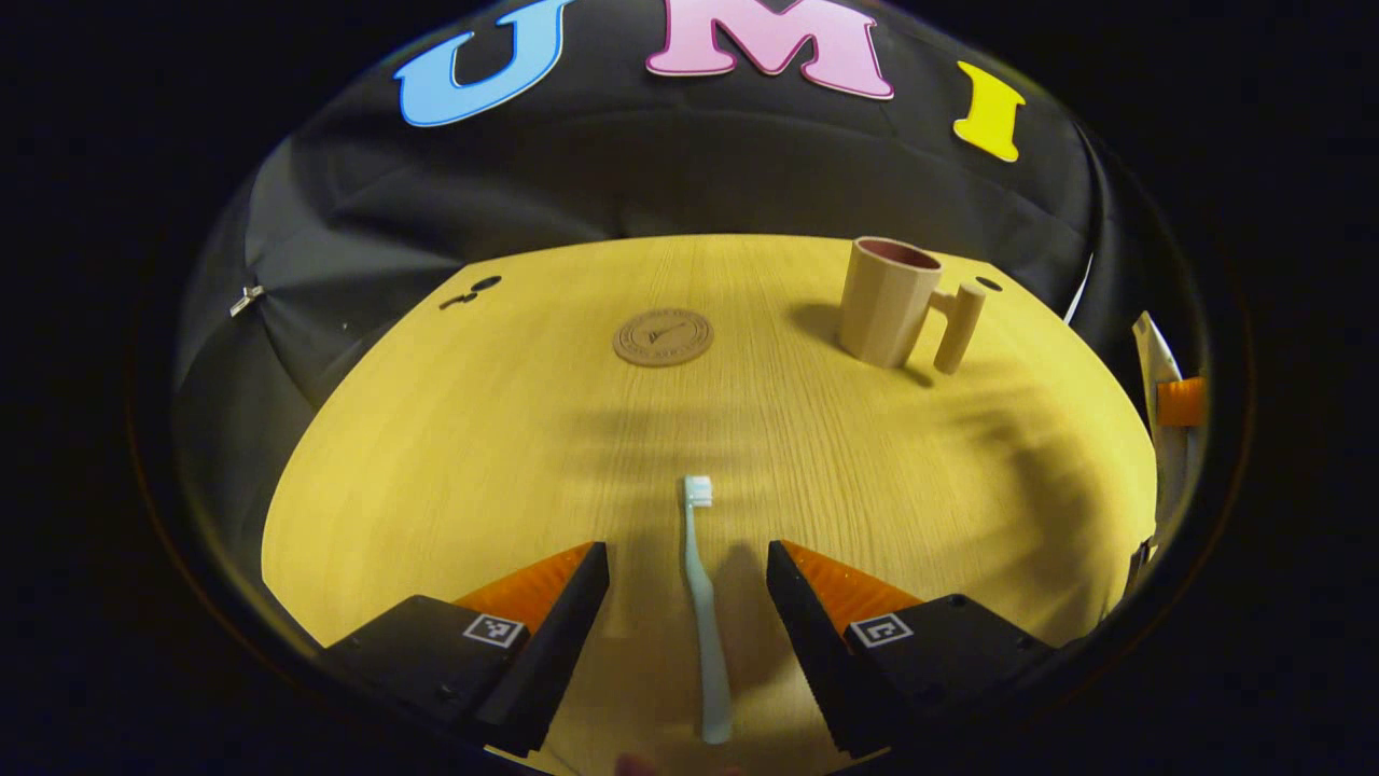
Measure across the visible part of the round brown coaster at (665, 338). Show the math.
Actual size ≈ 9.6 cm
Opposite edges: (613, 337), (713, 337)
Size in the image = 713 - 613 = 100 px
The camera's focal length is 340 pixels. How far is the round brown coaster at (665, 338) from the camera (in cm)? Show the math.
Depth = focal length · actual size / size in the image = 340 · 9.6 / 100 = 32.6 cm
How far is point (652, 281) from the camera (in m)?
0.416
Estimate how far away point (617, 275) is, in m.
0.439
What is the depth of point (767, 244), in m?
0.512
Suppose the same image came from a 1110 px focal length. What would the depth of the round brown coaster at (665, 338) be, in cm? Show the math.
Depth = focal length · actual size / size in the image = 1110 · 9.6 / 100 = 106.6 cm
